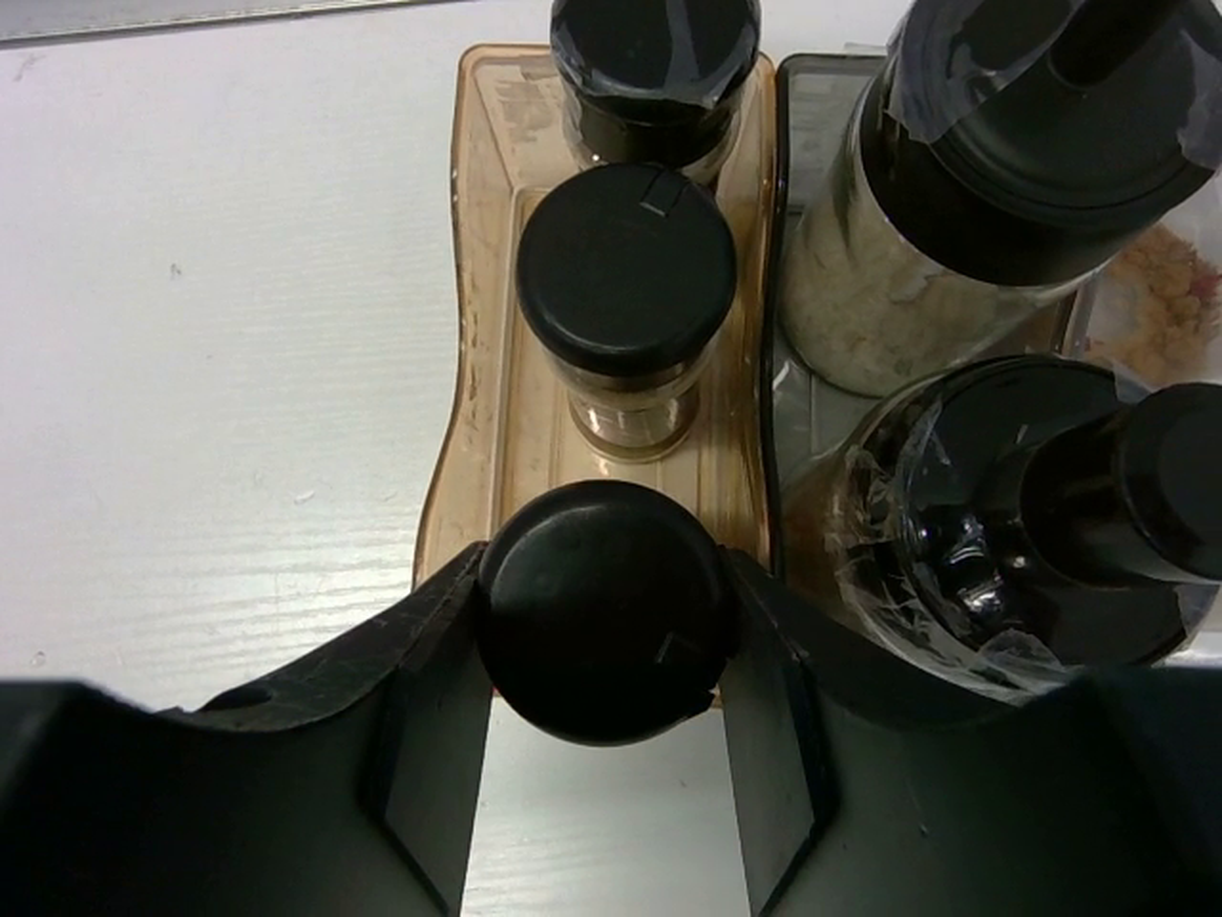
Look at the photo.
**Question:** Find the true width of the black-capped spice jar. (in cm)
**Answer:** 4.2

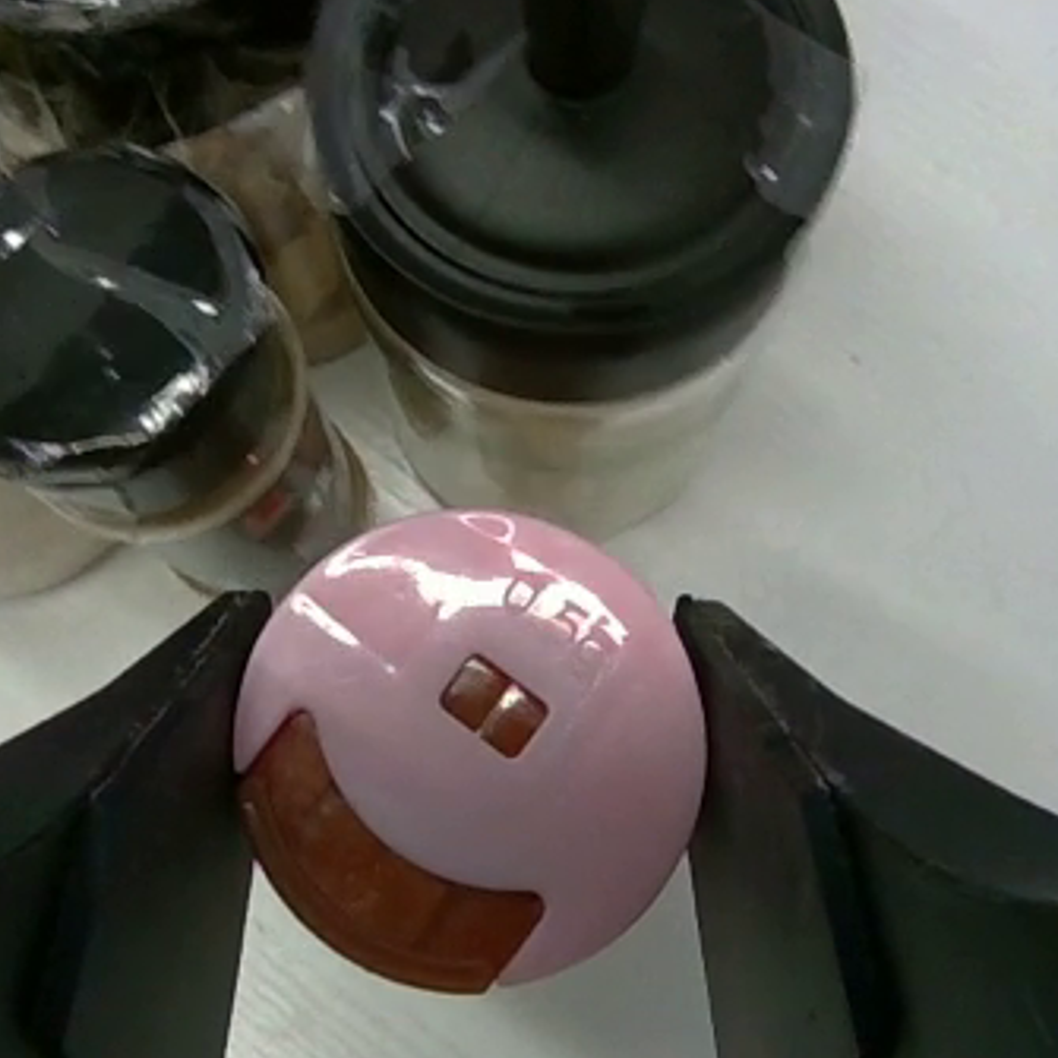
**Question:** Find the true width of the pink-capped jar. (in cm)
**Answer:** 4.5

